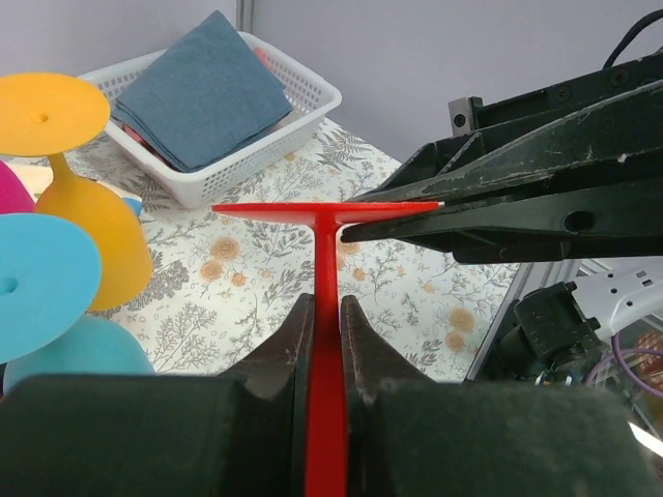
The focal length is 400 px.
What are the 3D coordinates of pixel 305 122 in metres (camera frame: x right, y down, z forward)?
(-0.044, -0.201, 0.615)

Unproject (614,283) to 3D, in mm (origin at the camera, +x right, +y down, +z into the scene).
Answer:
(298, 31, 423)

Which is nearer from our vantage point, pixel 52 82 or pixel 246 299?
pixel 52 82

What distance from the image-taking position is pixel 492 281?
25.16 inches

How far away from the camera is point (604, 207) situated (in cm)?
13.3

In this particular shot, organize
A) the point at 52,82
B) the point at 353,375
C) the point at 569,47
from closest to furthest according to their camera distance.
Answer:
1. the point at 353,375
2. the point at 52,82
3. the point at 569,47

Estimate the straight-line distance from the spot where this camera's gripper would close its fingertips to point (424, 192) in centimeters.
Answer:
5.4

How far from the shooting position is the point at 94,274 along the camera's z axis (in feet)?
0.576

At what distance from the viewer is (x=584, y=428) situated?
0.104ft

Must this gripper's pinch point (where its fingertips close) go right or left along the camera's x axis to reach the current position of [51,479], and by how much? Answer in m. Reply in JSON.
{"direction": "left", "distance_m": 0.017}

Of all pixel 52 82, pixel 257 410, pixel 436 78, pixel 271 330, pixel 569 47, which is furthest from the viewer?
pixel 436 78

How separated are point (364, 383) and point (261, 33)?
937 mm

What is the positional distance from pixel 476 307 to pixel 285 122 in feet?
1.490

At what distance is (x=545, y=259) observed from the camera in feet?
0.562

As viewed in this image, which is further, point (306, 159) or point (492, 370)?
point (306, 159)

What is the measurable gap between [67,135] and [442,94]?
0.632 meters

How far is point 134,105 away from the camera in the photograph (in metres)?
0.578

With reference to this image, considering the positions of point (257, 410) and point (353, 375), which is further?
point (353, 375)

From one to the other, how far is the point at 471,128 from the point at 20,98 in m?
0.252

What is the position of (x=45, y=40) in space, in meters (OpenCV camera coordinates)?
(-0.407, -0.301, 0.562)

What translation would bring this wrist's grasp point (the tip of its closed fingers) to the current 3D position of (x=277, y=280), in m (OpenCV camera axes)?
(-0.074, 0.017, 0.408)

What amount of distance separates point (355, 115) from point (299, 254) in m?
0.390

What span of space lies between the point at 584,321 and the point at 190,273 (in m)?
0.473

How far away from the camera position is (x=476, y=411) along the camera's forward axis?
0.032m

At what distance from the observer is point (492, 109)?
185 mm

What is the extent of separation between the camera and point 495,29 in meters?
0.605

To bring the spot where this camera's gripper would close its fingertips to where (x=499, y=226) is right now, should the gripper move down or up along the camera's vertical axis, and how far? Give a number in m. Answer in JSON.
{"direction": "up", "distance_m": 0.028}
